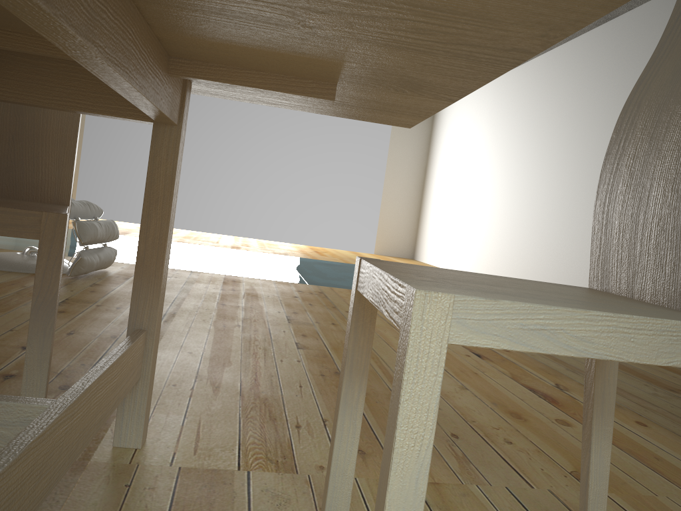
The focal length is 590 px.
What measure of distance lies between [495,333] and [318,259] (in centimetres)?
616

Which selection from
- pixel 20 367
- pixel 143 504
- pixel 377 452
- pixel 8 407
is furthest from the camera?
pixel 20 367

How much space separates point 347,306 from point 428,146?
6.51m

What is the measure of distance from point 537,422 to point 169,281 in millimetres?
2332

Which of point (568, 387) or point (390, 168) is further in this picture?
point (390, 168)

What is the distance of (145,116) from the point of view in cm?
112

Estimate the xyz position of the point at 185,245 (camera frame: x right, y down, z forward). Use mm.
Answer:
(-1584, 82, 6037)

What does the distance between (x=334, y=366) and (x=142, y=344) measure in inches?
37.9

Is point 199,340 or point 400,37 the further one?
point 199,340

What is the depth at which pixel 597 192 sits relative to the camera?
3.23 feet

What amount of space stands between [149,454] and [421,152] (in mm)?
8683

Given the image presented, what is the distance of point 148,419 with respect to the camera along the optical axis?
1188 millimetres

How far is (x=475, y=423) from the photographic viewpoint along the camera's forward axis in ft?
5.20

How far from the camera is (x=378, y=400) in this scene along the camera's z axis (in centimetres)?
167

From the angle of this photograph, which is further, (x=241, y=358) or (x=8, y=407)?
(x=241, y=358)

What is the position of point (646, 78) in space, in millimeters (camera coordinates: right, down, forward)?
(497, -259, 959)

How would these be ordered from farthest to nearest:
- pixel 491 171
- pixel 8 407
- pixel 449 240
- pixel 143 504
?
pixel 449 240
pixel 491 171
pixel 143 504
pixel 8 407

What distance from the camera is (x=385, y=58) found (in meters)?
0.80

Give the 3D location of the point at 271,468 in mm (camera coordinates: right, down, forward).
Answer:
(-133, 445, 1140)

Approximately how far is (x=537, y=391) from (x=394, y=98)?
1.37 meters

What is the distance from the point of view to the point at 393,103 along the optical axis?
3.58 feet

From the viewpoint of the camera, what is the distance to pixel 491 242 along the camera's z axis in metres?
6.68

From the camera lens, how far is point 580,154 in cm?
514
